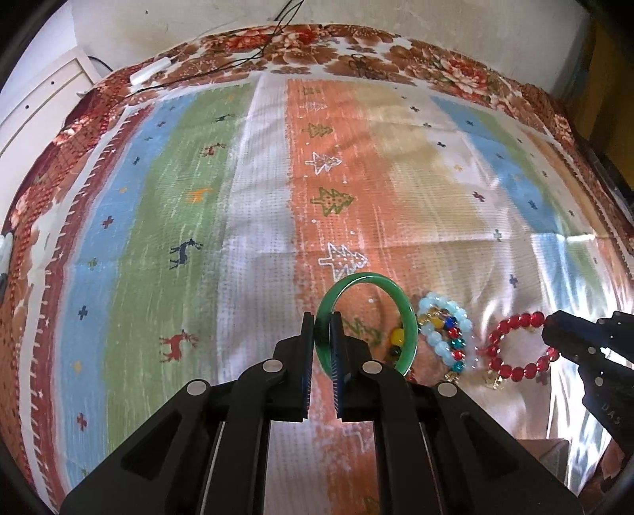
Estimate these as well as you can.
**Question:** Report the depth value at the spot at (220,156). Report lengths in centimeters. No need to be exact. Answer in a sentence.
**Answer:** The spot at (220,156) sits 27 centimeters from the camera.

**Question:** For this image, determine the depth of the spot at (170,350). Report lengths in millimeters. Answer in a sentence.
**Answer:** The spot at (170,350) sits 155 millimeters from the camera.

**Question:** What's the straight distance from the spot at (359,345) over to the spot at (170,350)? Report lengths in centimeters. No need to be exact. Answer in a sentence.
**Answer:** Measured point to point, the spot at (359,345) and the spot at (170,350) are 15 centimeters apart.

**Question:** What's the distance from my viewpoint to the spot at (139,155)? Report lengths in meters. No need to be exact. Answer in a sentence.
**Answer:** From where the picture was taken, the spot at (139,155) is about 0.27 meters away.

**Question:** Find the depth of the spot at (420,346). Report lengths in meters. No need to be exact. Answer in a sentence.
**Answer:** The depth of the spot at (420,346) is 0.18 meters.

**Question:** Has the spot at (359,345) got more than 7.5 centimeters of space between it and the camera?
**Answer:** yes

